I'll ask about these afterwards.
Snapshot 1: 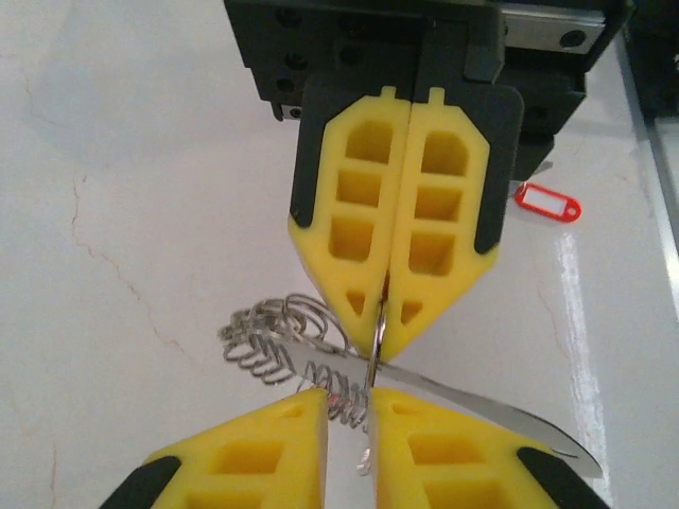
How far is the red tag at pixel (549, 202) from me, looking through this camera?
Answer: 0.314 metres
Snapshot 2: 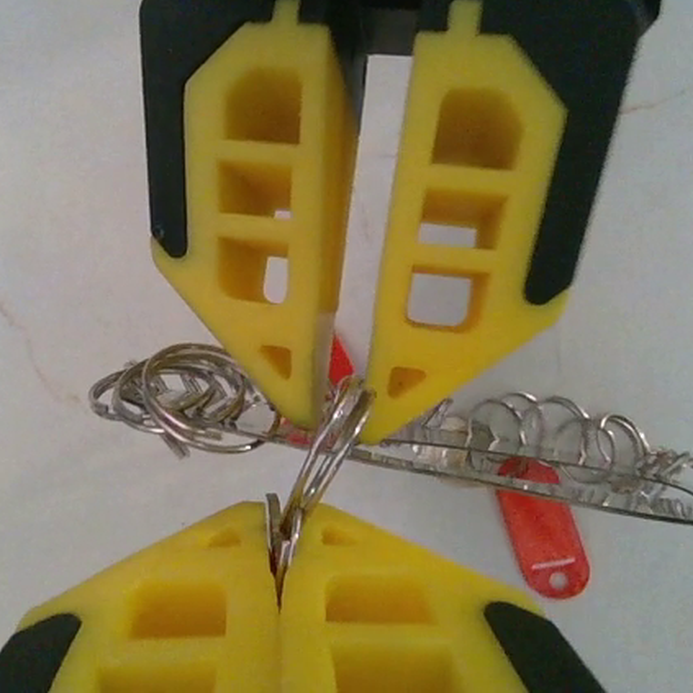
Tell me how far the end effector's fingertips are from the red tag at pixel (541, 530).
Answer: 0.164 metres
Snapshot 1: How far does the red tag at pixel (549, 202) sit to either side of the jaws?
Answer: 0.155 metres to the right
